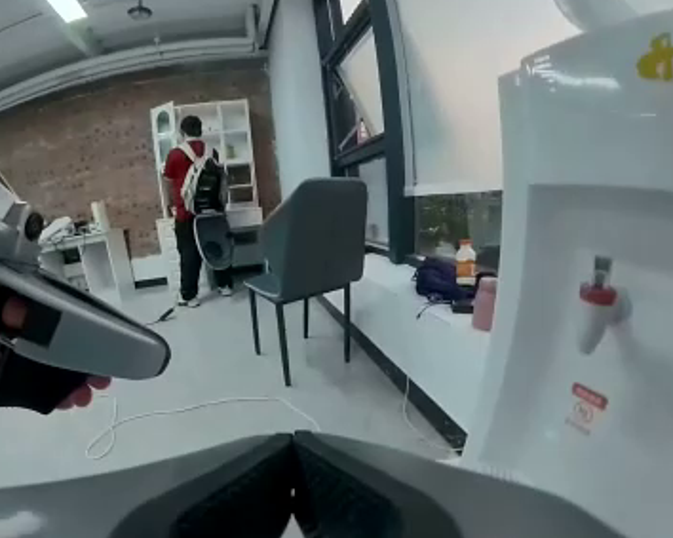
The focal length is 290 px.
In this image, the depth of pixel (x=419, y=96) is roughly 129.8 cm.
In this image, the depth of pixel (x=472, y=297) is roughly 95.5 cm.
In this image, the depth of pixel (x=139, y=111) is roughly 252.3 cm.
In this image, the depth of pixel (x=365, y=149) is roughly 177.9 cm.
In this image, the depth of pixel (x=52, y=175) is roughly 227.1 cm.
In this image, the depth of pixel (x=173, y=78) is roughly 257.5 cm.
